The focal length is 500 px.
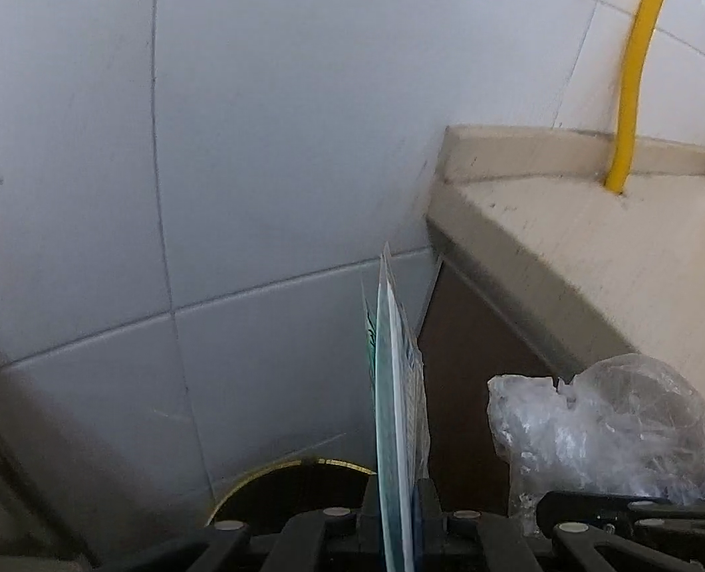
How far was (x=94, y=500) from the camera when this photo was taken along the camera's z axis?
420mm

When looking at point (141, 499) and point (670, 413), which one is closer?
point (670, 413)

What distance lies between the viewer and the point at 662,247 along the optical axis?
36.6 centimetres

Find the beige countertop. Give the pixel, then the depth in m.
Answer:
[697, 285], 0.330 m

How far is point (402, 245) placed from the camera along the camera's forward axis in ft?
1.411

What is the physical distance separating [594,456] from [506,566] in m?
0.095

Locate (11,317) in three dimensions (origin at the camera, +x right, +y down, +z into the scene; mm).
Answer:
(-233, 10, 282)

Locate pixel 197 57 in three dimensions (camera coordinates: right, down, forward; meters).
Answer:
(-0.089, -0.134, 0.256)

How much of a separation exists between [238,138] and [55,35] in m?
0.136

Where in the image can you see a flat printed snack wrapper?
[398,391]

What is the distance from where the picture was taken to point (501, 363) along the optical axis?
0.397 m

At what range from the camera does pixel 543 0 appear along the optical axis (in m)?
0.327

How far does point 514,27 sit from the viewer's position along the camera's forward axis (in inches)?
13.19

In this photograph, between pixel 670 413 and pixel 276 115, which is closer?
pixel 670 413

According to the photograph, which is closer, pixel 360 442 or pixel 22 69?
pixel 22 69

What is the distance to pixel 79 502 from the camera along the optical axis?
410 millimetres

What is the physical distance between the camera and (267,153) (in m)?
0.319

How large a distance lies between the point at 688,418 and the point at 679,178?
554 millimetres

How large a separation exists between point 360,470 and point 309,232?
0.247 meters
